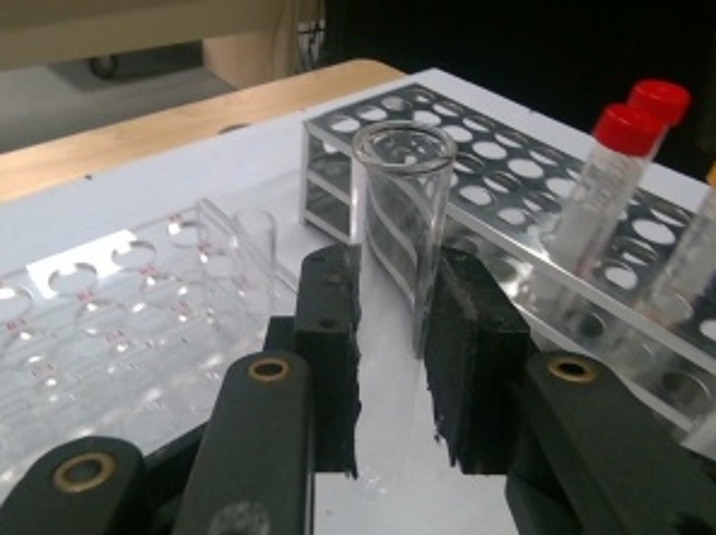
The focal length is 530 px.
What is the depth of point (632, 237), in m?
0.241
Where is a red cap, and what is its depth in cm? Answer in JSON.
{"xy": [628, 128], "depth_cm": 18.4}
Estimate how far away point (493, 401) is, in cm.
7.5
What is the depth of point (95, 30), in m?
1.418
